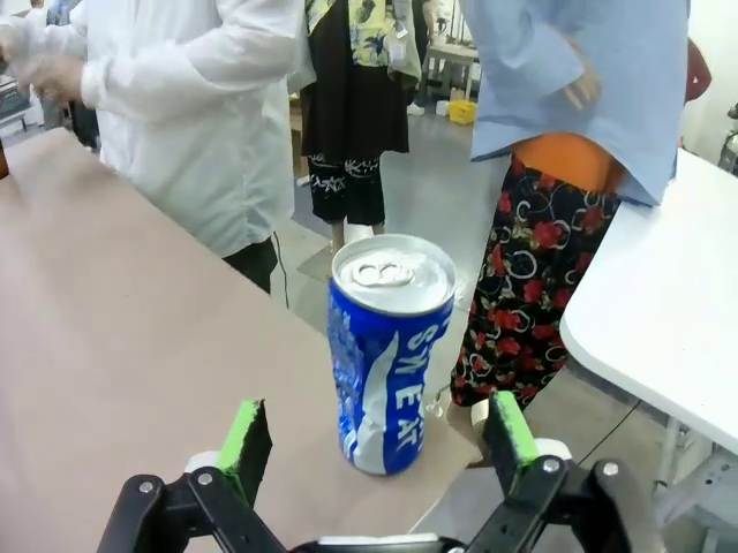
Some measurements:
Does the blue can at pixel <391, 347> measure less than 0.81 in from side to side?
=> nope
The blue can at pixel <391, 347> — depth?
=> 16.3 cm
